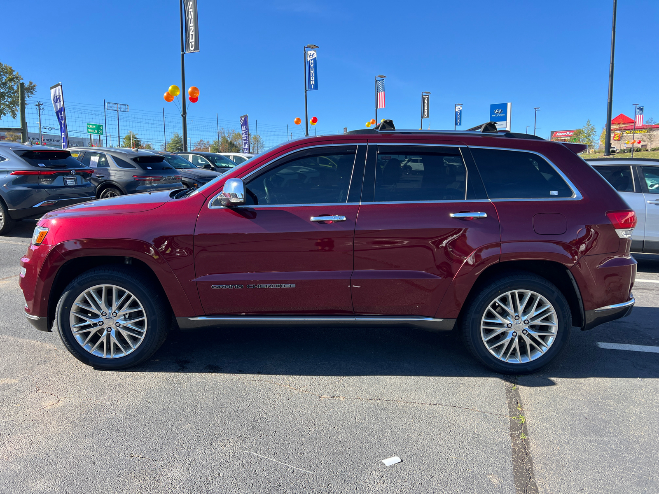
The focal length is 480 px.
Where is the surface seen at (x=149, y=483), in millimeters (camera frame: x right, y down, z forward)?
(-905, 1188, 2412)

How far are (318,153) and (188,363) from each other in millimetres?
1955

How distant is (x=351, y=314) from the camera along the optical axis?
3.61 meters

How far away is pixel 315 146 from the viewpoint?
12.0ft

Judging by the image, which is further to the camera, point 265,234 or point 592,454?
point 265,234

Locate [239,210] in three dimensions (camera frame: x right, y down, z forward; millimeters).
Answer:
(-657, -270, 3521)

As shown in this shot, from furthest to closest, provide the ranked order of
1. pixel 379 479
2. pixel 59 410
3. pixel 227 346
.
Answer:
1. pixel 227 346
2. pixel 59 410
3. pixel 379 479

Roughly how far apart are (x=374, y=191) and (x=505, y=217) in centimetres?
97

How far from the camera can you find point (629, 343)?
4.35m

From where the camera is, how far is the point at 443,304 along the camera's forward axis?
3.56m

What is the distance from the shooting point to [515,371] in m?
3.65

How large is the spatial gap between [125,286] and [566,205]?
332 cm

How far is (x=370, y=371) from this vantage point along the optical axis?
12.2 ft

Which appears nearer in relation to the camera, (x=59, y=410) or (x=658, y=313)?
(x=59, y=410)

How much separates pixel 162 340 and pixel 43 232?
3.98ft

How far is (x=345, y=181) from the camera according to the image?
11.8ft

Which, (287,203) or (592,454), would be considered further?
(287,203)

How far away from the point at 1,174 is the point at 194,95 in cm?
1102

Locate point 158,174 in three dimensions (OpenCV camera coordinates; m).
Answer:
(-4.07, -1.73, 11.44)

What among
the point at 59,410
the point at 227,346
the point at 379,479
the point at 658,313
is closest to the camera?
the point at 379,479

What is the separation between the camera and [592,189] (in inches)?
142

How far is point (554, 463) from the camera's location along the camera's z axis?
2602mm

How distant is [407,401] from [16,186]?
8.81 meters
